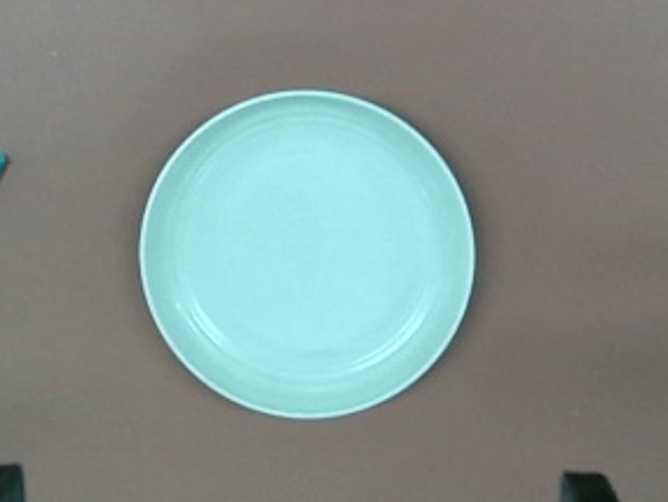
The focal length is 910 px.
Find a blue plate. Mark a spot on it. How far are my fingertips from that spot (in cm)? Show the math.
Where the fingertips would meet: pixel (300, 491), depth ≈ 16.4 cm
Blue plate: pixel (303, 233), depth ≈ 55.7 cm
Forward = object depth - fingertip depth = 55.7 - 16.4 = 39.3 cm
Right of the fingertips ≈ -2.4 cm
Down from the fingertips ≈ -1.5 cm
Total distance = sqrt(forward^2 + right^2 + down^2) = sqrt(39.3^2 + (-2.4)^2 + (-1.5)^2) = 39.4 cm
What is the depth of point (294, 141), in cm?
54.8
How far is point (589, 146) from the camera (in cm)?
55.3
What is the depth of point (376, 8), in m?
0.545
